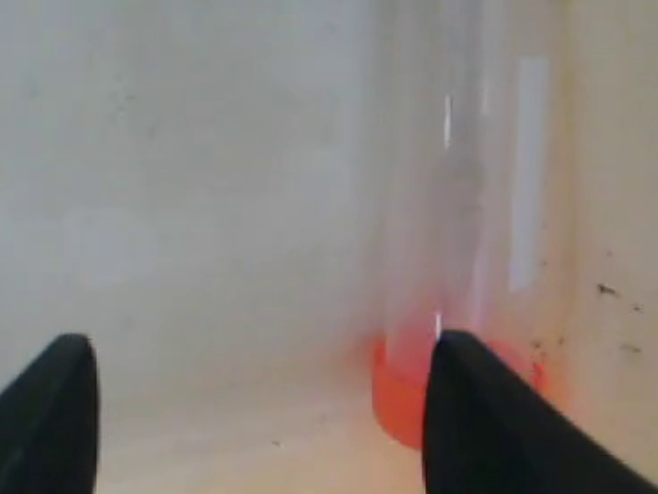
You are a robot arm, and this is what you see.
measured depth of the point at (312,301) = 8.0 inches.
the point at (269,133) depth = 7.4 inches.
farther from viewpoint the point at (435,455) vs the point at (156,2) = The point at (156,2).
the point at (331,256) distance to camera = 7.9 inches.
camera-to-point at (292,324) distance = 8.0 inches.
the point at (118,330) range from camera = 7.7 inches.
